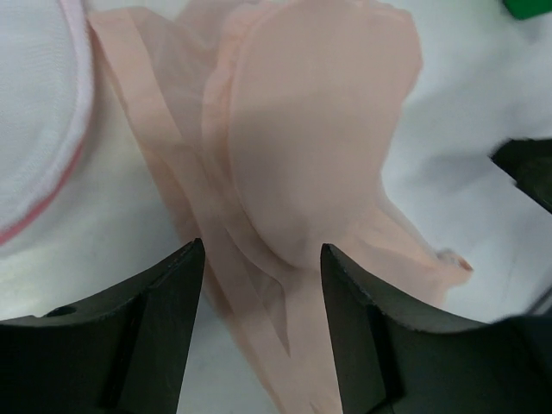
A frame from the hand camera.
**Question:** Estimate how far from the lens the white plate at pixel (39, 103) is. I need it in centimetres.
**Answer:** ~12.8 centimetres

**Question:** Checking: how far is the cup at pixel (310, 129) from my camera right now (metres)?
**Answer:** ~0.189 metres

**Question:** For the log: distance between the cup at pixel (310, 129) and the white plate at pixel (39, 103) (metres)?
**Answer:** ~0.127 metres

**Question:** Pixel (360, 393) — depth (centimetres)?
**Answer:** ~8.3 centimetres

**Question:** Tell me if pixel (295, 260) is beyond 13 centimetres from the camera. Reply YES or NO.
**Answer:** YES

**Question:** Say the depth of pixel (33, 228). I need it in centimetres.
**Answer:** ~13.4 centimetres

